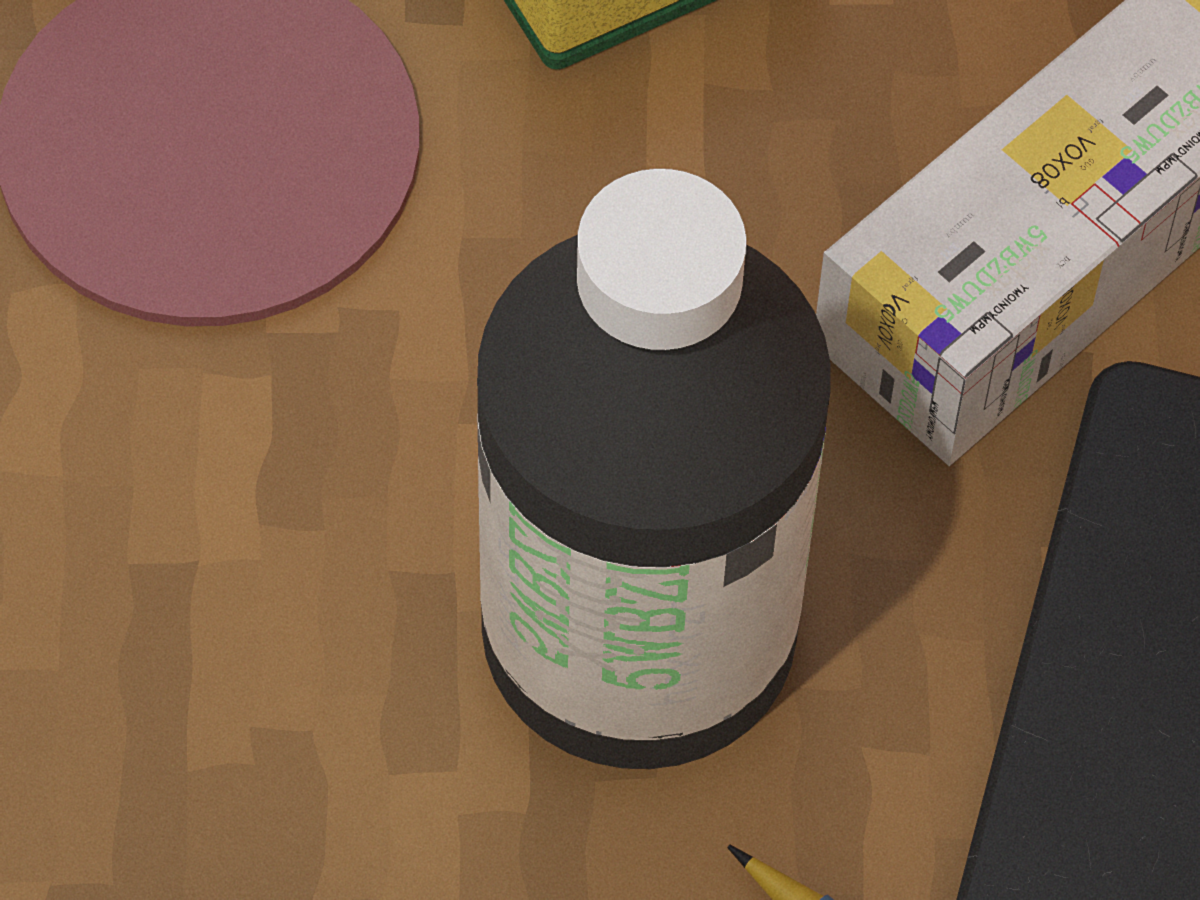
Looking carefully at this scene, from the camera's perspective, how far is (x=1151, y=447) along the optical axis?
902mm

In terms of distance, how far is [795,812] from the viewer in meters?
0.870

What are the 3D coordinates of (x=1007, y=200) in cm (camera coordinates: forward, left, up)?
(89.3, -8.6, 5.3)

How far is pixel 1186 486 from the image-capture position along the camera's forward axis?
898 millimetres

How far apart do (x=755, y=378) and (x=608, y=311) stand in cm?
3.7

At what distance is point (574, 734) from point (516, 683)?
1.6cm

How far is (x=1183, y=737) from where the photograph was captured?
871mm

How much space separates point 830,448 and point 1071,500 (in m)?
0.054

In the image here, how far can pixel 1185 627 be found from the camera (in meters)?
0.882

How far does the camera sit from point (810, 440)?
0.785m

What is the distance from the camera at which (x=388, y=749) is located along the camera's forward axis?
2.872ft

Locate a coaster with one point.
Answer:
[207,152]

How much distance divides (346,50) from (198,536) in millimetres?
124

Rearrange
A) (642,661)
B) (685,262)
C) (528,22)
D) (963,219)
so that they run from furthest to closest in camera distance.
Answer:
(528,22)
(963,219)
(642,661)
(685,262)

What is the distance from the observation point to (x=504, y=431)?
0.783 meters

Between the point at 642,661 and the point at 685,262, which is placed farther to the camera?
the point at 642,661

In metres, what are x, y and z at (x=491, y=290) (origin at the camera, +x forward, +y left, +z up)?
(0.927, 0.024, 0.035)

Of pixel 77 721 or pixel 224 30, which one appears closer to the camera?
pixel 77 721
